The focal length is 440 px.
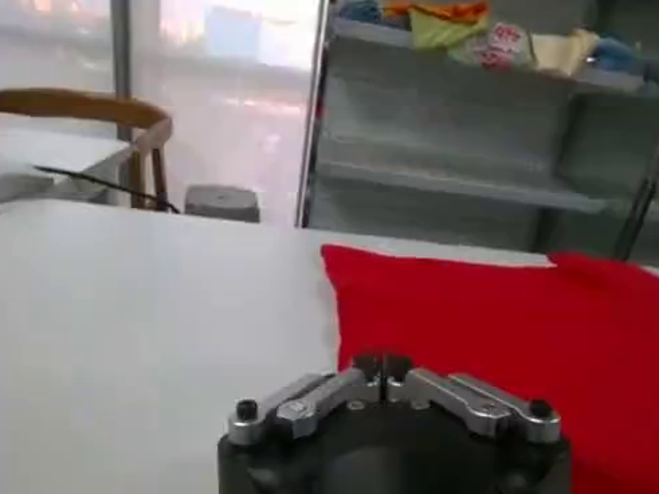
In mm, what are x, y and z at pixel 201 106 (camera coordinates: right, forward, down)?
(-483, 1717, -533)

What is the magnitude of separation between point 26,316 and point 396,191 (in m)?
1.395

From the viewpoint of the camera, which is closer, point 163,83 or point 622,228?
point 622,228

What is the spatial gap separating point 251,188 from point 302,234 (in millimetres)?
1326

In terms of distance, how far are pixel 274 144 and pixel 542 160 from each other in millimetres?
1026

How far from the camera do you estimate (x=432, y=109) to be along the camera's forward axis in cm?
153.0

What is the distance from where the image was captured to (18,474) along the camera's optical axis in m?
0.215

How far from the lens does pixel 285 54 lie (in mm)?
1634

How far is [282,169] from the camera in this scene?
1.800m

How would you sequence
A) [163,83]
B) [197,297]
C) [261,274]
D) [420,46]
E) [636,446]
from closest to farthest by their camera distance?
[636,446] → [197,297] → [261,274] → [420,46] → [163,83]

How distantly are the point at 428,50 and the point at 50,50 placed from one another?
4.471 ft

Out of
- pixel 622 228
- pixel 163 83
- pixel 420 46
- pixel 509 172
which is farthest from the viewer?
pixel 163 83

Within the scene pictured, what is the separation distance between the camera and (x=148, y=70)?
1665mm

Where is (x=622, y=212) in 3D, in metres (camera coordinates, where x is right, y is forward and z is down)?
(0.871, 1.266, -0.102)

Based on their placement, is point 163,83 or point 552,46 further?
point 163,83

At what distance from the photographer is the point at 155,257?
0.439 metres

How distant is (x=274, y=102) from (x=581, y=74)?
3.427 feet

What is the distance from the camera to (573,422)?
0.288 m

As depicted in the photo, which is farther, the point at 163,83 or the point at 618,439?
the point at 163,83

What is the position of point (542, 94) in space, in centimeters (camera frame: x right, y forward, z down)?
(75.5, 152.5, -53.8)

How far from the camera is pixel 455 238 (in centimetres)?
169.5

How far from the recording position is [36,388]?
26.5cm

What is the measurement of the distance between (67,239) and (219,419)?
0.955 feet
